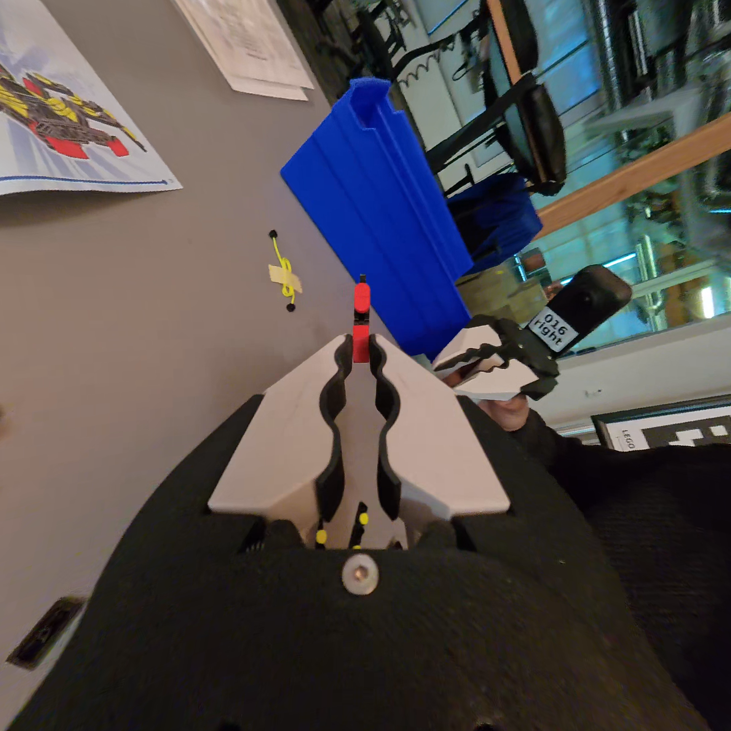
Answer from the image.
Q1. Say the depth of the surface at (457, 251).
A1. That's 50.4 cm.

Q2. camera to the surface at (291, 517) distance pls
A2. Depth: 6.5 cm.

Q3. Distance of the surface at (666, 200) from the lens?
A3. Around 442.1 cm.

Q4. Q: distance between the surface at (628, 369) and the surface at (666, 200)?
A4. roughly 377.9 cm

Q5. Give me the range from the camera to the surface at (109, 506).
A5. About 12.6 cm.

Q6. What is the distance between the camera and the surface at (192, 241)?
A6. Roughly 19.8 cm.

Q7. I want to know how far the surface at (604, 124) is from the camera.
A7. Its depth is about 426.5 cm.

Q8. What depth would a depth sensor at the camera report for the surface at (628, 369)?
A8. The camera is 250.8 cm from the surface at (628, 369).

